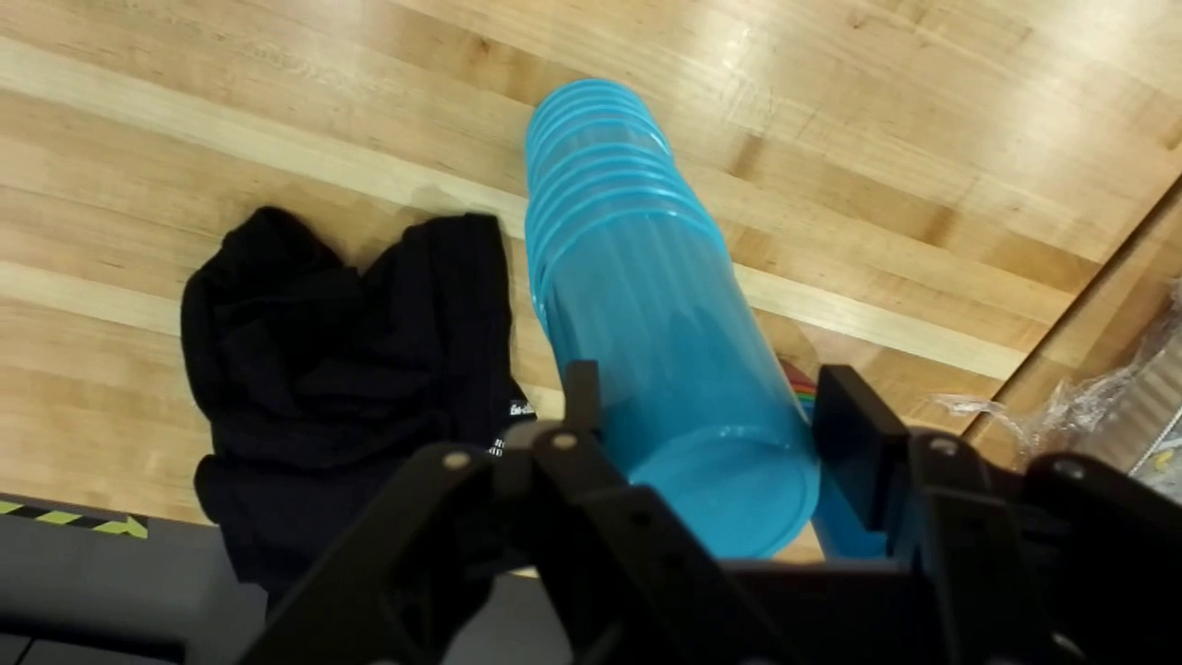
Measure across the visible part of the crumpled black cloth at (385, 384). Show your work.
Real size ≈ 16.7 cm
Endpoints: (205, 416), (509, 363)
Size in the image = √((509 - 205)² + (416 - 363)²) = 309 px
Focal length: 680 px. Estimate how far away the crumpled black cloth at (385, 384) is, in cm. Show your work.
Depth = focal length × real size / size in the image = 680 × 16.7 / 309 = 36.8 cm
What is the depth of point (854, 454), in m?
0.146
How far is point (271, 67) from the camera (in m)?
0.348
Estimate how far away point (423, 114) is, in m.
0.367
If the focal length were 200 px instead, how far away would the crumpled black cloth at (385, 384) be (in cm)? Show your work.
Depth = focal length × real size / size in the image = 200 × 16.7 / 309 = 10.8 cm
